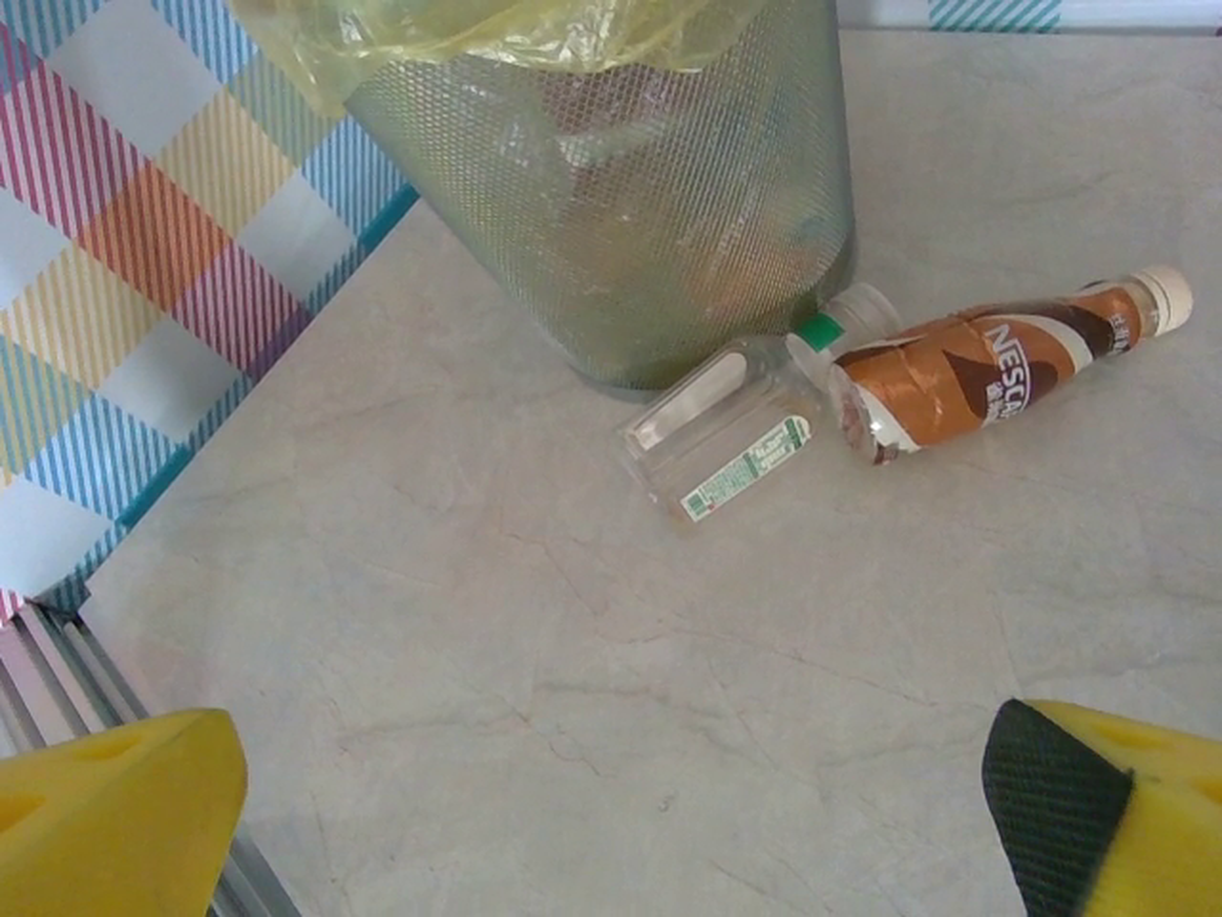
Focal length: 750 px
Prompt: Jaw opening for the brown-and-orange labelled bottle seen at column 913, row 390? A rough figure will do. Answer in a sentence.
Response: In reality, the brown-and-orange labelled bottle seen at column 913, row 390 is 0.05 m wide.

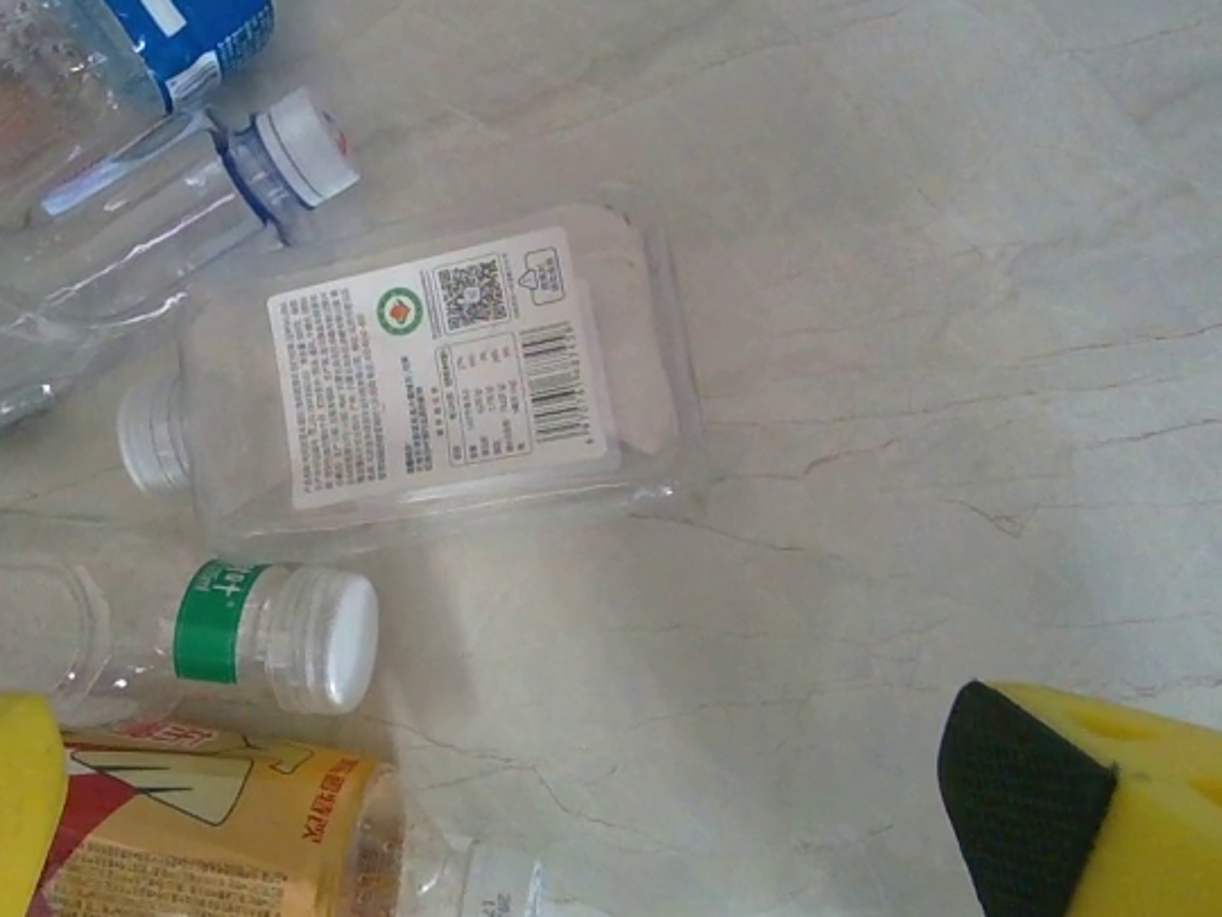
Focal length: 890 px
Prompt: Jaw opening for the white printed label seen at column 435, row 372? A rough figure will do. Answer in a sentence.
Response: In reality, the white printed label seen at column 435, row 372 is 0.06 m wide.

